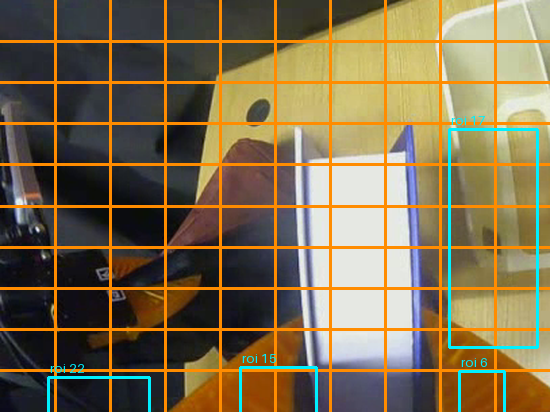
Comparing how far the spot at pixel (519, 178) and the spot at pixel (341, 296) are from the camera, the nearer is the spot at pixel (341, 296).
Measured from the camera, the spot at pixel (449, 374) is 10 centimeters away.
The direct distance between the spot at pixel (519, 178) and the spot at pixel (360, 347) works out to 39 centimeters.
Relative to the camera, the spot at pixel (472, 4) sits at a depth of 51 centimeters.
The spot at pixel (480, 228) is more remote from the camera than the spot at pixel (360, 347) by 23 centimeters.
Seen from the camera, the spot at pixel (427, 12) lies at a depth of 56 centimeters.
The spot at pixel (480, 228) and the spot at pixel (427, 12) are 41 centimeters apart.
